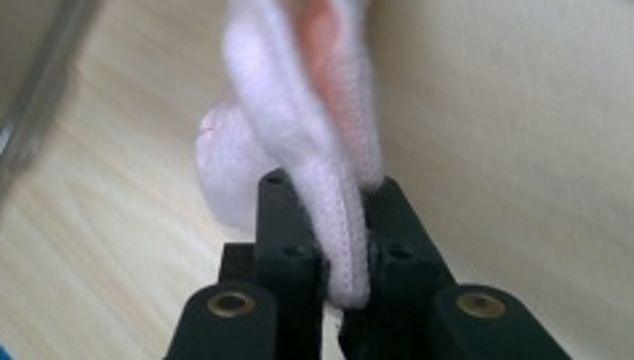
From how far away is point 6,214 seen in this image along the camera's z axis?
0.683 ft

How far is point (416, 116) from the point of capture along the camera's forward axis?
149 millimetres

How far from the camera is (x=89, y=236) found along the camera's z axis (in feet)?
0.620

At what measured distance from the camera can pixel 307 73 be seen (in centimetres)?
9.7

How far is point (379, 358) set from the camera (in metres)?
0.079

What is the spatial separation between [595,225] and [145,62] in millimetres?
141

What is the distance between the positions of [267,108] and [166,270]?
0.315 ft

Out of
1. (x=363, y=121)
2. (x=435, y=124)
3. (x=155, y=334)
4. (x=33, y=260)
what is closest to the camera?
(x=363, y=121)

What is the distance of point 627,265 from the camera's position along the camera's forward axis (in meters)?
0.126

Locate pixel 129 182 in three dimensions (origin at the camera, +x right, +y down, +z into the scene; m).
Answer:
(-0.061, 0.001, 0.185)

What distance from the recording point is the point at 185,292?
0.170 m

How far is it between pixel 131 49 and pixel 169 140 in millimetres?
38

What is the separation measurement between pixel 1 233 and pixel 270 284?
171 millimetres

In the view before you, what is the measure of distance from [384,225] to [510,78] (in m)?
0.072

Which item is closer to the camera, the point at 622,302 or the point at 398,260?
the point at 398,260

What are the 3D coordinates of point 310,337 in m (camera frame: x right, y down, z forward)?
(-0.001, 0.021, 0.078)

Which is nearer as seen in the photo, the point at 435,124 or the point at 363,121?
the point at 363,121

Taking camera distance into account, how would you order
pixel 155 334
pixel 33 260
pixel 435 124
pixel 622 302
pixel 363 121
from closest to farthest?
pixel 363 121 < pixel 622 302 < pixel 435 124 < pixel 155 334 < pixel 33 260

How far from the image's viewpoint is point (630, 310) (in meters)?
0.124

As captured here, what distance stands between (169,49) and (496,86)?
10.3 cm

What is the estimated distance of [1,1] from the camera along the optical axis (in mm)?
227

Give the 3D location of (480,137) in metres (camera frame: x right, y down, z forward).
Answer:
(0.039, -0.010, 0.141)

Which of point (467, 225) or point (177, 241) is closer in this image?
point (467, 225)
